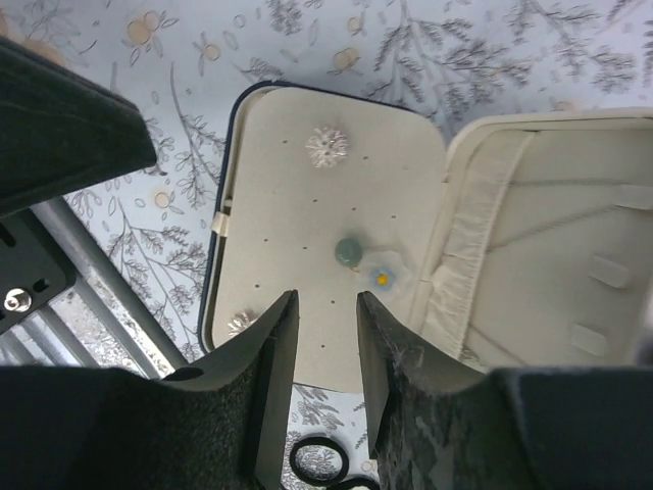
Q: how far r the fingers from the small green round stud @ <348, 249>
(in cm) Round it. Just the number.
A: 6
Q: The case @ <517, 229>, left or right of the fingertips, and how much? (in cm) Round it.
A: right by 8
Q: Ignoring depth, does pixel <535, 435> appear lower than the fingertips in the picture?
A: yes
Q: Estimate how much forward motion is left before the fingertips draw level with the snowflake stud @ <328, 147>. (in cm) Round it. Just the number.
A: 8
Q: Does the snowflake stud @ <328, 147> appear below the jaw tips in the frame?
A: no
